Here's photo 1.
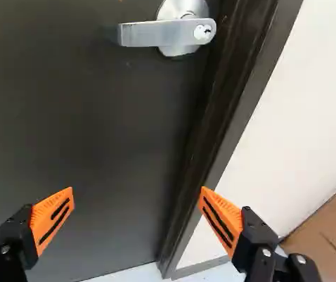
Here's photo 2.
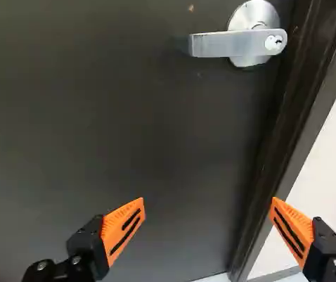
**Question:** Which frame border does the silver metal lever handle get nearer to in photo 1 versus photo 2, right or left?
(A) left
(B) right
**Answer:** A

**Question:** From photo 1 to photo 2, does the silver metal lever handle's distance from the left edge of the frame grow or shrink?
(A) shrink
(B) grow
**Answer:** B

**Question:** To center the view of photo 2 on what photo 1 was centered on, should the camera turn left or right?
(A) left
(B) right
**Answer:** B

